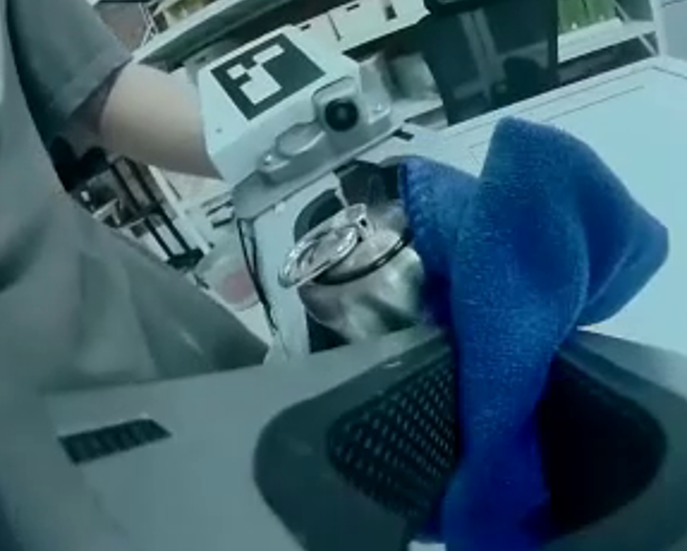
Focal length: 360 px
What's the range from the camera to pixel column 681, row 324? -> About 150 mm.
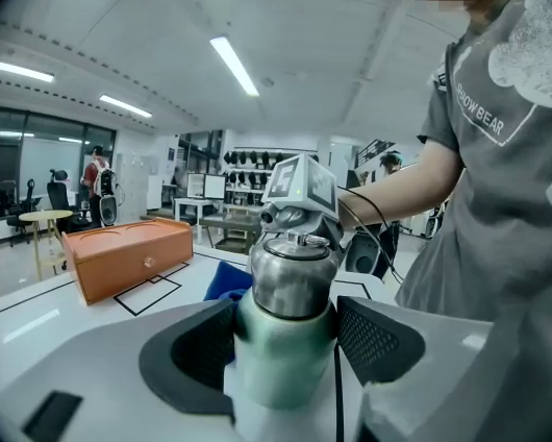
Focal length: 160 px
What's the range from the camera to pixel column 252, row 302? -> About 81 mm.
